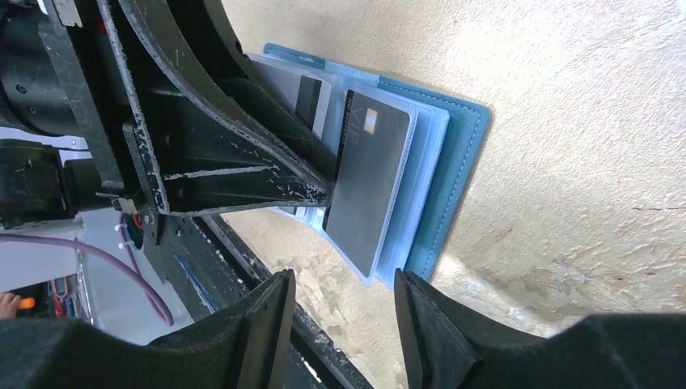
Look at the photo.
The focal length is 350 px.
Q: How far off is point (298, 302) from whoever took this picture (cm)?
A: 26.2 cm.
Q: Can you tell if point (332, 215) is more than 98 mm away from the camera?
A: Yep.
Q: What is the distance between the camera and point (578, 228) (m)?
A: 0.131 m.
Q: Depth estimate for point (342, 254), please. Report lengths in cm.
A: 20.5 cm.
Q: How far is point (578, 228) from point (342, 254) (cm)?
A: 11.9 cm.
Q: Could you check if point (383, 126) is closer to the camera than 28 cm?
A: Yep.
